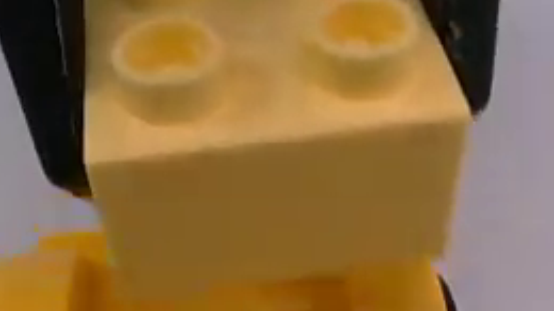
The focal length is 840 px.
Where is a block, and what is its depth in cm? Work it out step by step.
Location: (278, 118)
Opposite edges: (87, 120), (450, 69)
Size in pixels = sqrt((450 - 87)**2 + (120 - 69)**2) = 367 px
Real size ~ 3.1 cm
Depth = focal length * real size / size in pixels = 840 * 3.1 / 367 = 7.1 cm
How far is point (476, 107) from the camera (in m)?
0.08
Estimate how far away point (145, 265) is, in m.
0.08
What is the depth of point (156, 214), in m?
0.07
